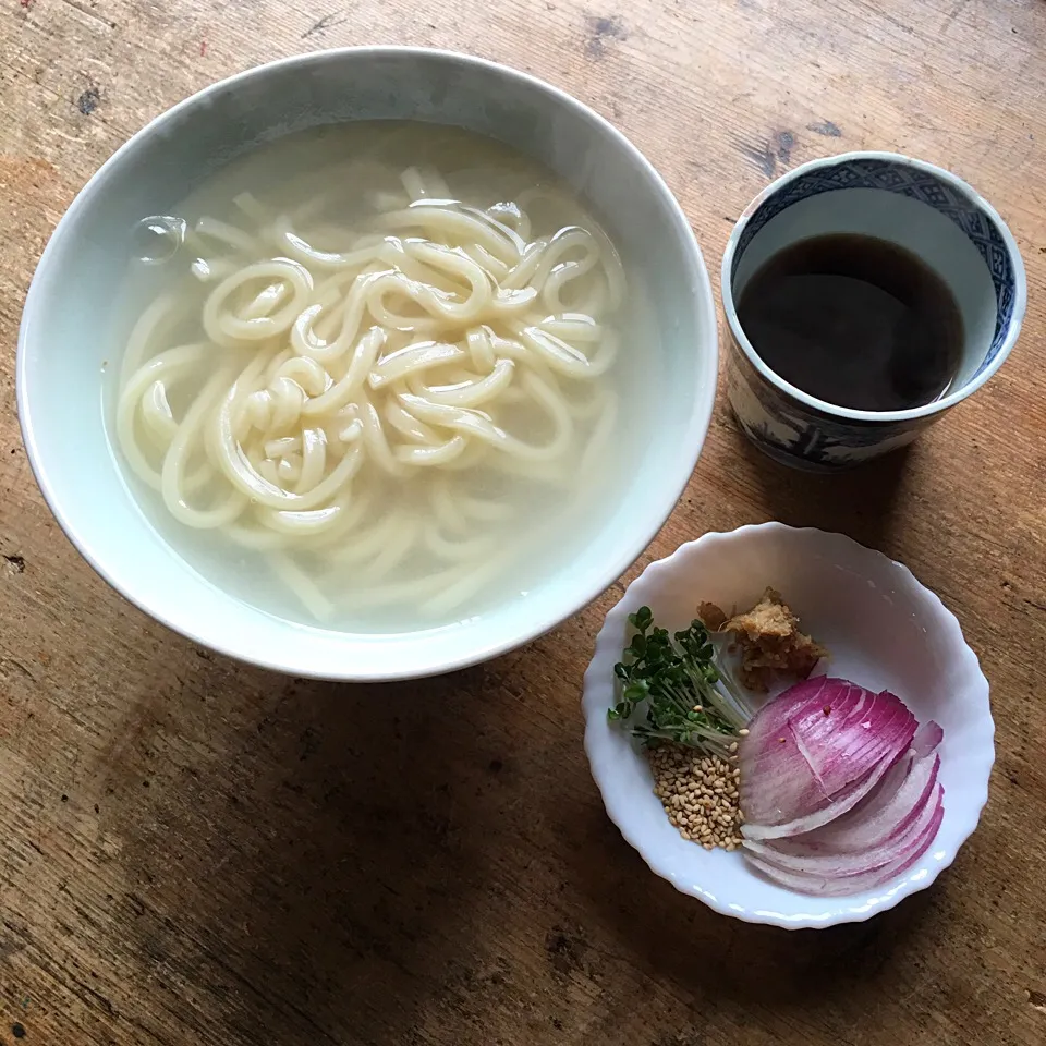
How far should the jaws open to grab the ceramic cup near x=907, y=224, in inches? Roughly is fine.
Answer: The real width of the ceramic cup near x=907, y=224 is roughly 3 in.
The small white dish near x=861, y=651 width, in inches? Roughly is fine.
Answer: The true width of the small white dish near x=861, y=651 is 5 in.
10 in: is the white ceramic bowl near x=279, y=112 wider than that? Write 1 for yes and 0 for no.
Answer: 0
